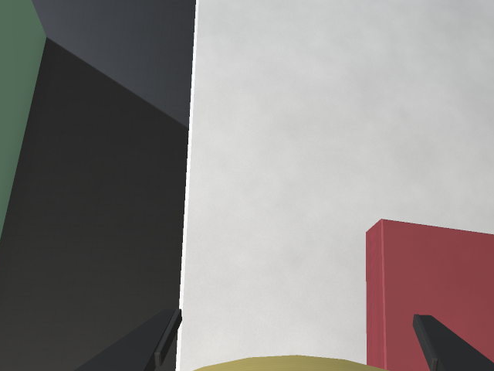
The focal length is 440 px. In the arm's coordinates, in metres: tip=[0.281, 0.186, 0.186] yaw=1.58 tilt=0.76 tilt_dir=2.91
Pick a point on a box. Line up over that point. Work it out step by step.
Box: pixel (473, 297)
Spot straight below the gripper: (253, 345)
Error right in the picture ≈ 0.119 m
Error up in the picture ≈ 0.027 m
Picture right, in the arm's axes = (cos(yaw), sin(yaw)) = (cos(1.58), sin(1.58)) = (-0.009, 1.000)
Picture up, in the arm's axes = (-sin(yaw), cos(yaw)) = (-1.000, -0.009)
Move = error right × picture right + error up × picture up = 0.119 × (-0.009, 1.000) + 0.027 × (-1.000, -0.009) = (-0.028, 0.119) m
Goal = tip + move = (0.281, 0.186) + (-0.028, 0.119) = (0.253, 0.305) m
Length of the move = √((-0.028)² + 0.119²) = 0.122 m
Lined up before the move (within 0.02 m)? 0.122 ≥ 0.02, so no
